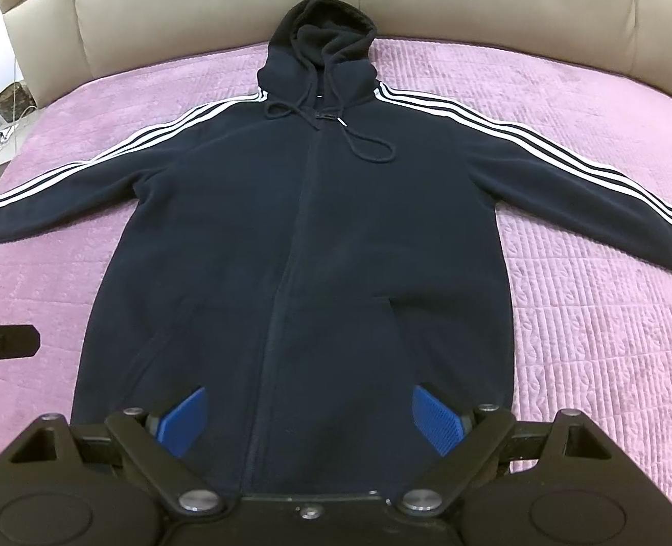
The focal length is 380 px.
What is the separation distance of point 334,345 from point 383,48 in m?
0.594

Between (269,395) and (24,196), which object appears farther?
(24,196)

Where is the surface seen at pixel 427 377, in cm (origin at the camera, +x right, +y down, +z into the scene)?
(8.5, 9.5, 33.5)

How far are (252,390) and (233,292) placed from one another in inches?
4.34

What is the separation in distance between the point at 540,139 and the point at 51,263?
2.473 ft

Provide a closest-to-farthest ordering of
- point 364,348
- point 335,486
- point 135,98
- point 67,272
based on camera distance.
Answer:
point 335,486, point 364,348, point 67,272, point 135,98

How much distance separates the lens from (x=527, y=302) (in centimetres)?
36.5

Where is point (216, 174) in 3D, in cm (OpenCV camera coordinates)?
(-16.1, -13.7, 48.9)

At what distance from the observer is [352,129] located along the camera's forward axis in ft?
1.686

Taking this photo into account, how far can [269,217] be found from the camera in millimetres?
444

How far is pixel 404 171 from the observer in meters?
0.469

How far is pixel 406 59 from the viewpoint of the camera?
2.041 ft

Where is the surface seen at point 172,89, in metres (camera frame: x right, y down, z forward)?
(-0.318, -0.371, 0.642)

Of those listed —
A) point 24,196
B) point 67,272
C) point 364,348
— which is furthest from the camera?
point 24,196

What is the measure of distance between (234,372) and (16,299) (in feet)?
1.294

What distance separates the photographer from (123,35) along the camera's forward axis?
628 millimetres

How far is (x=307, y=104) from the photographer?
554 mm

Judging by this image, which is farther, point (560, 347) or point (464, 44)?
point (464, 44)

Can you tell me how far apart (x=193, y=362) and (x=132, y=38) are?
2.447ft

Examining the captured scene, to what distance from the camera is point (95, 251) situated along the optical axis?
449mm

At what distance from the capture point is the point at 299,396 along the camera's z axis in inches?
13.09

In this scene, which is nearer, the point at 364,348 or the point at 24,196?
the point at 364,348

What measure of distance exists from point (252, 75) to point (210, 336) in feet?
1.678
